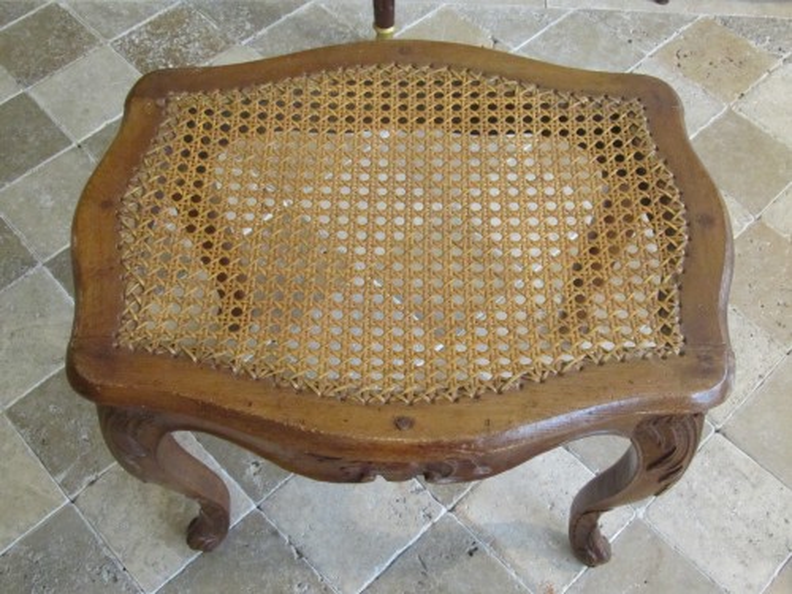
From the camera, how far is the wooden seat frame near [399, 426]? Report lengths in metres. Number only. 0.964
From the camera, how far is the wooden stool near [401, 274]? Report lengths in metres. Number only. 1.057
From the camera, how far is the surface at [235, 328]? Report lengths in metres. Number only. 1.031
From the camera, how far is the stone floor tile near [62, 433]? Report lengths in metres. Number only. 1.396
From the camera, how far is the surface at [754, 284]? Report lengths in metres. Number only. 1.536
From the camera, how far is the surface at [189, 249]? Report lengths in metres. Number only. 1.065
